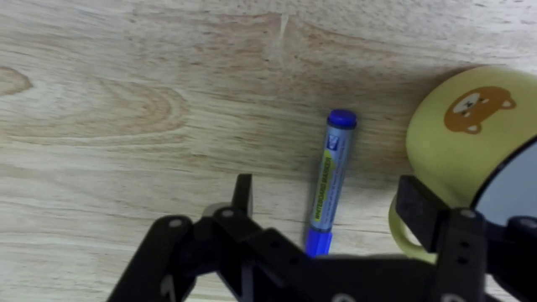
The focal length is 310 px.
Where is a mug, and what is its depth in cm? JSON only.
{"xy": [457, 155], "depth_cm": 14.9}
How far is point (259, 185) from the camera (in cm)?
23.0
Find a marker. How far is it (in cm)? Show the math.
Pixel: (329, 180)
Edges: (318, 181), (342, 185)
Apparent size = sqrt((342 - 318)**2 + (185 - 181)**2) = 24 px
True size ~ 1.8 cm
Depth = focal length * true size / apparent size = 310 * 1.8 / 24 = 23.2 cm
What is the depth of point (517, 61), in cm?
18.9
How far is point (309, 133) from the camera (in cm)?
21.0
